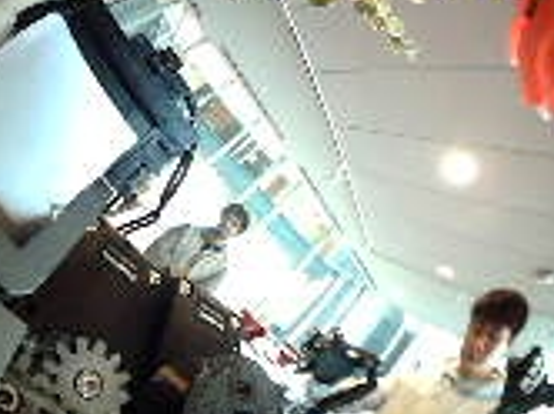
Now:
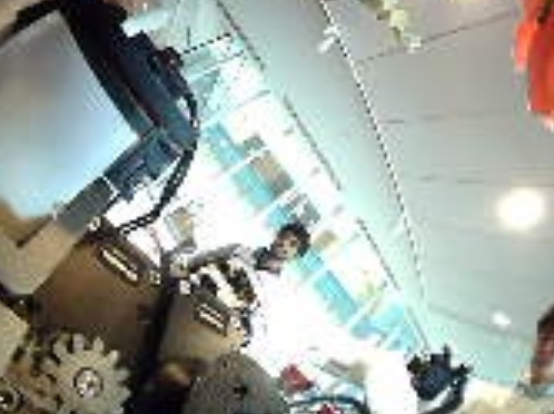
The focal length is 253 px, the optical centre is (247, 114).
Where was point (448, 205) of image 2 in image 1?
[388, 157]
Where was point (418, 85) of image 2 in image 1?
[357, 33]
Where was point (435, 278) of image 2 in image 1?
[381, 227]
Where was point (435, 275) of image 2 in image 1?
[381, 224]
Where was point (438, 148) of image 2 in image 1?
[377, 100]
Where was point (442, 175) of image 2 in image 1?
[381, 127]
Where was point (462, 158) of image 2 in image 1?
[401, 111]
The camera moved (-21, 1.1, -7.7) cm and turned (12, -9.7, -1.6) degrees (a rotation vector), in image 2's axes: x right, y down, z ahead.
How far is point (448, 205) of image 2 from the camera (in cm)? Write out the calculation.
Match in image 1: (388, 157)
Lens distortion: too large to triangulate
Depth by eye ≈ 175.8 cm
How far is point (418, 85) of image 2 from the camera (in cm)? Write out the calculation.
Match in image 1: (357, 33)
Lens distortion: too large to triangulate
Depth by eye ≈ 162.8 cm
